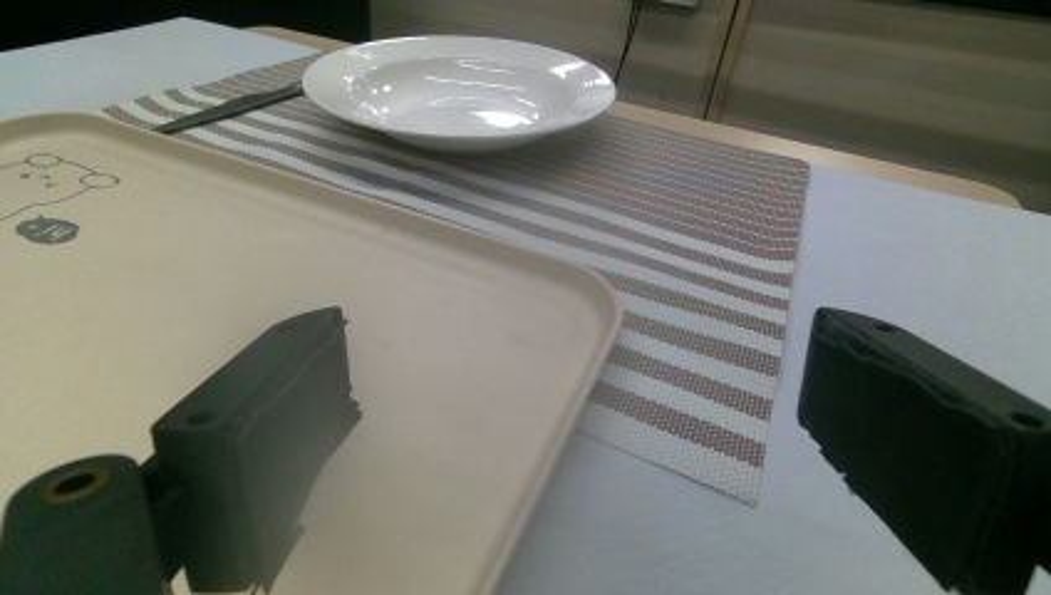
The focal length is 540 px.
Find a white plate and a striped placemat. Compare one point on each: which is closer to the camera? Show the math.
White plate: pixel (457, 92), depth ≈ 41.6 cm
Striped placemat: pixel (670, 207), depth ≈ 31.2 cm
Depths: 31.2 < 41.6
Closer: striped placemat
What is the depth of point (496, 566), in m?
0.141
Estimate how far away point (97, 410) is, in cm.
18.0
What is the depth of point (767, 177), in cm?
35.3
